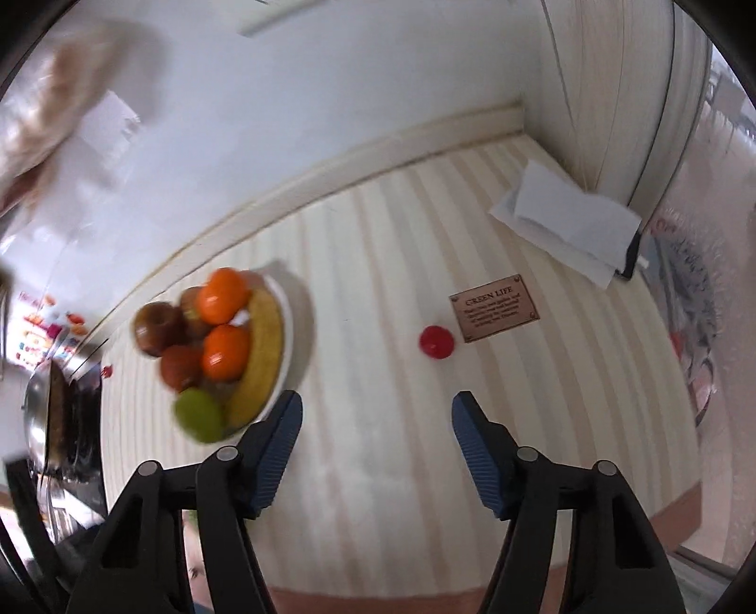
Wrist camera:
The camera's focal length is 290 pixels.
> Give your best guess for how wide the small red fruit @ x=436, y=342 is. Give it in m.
Approximately 0.032m.
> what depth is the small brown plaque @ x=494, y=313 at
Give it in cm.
Approximately 25.1cm.
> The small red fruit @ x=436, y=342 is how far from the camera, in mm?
Approximately 239mm.
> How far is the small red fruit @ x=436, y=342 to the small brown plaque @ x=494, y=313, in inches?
Approximately 2.5in.
